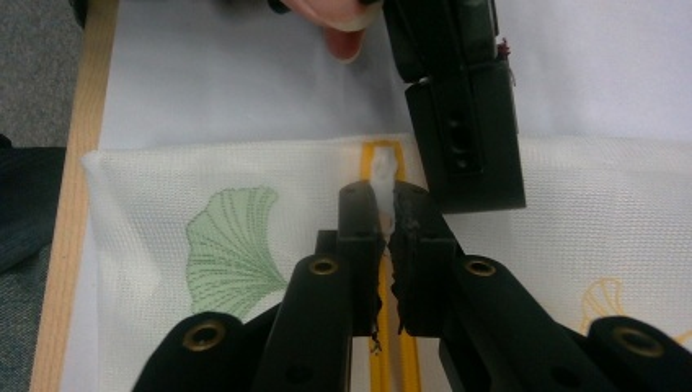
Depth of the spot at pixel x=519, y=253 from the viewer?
~14.2 centimetres
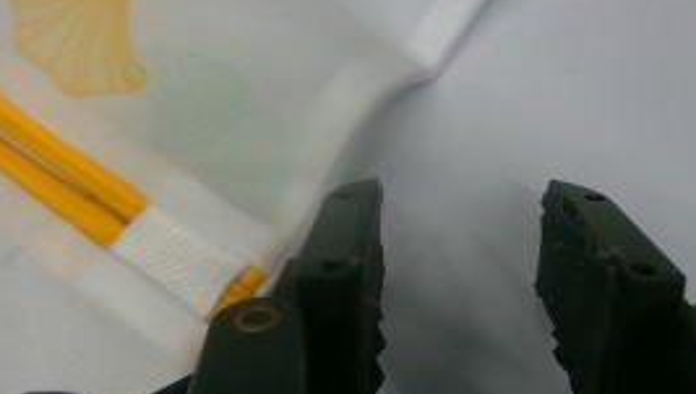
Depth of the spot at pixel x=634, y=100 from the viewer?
~13.2 centimetres
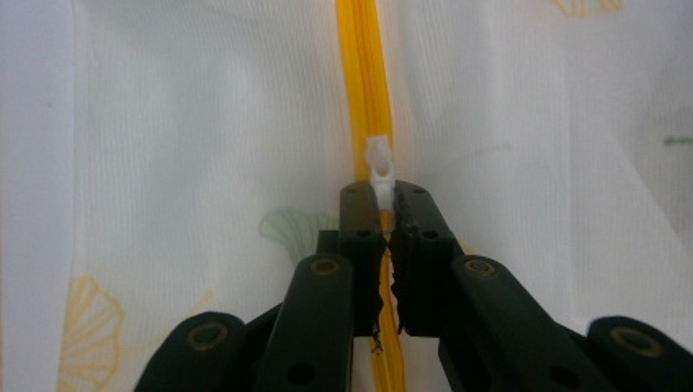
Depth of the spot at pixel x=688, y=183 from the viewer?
~13.4 centimetres
